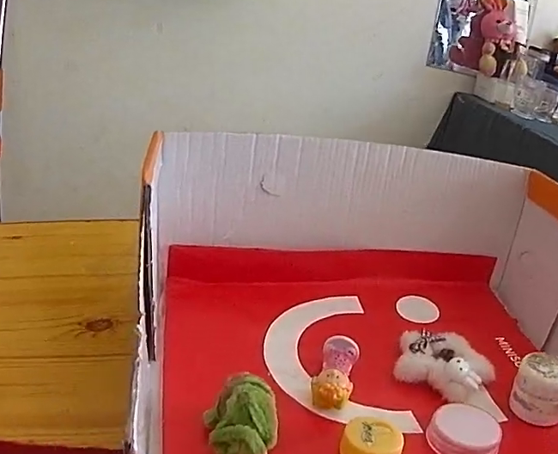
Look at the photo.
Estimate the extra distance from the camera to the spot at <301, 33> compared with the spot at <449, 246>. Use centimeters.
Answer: 84.6
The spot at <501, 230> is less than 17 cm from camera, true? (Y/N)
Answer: N
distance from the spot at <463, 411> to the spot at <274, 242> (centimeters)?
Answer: 17.9
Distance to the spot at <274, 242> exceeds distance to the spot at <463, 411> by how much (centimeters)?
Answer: 11.9
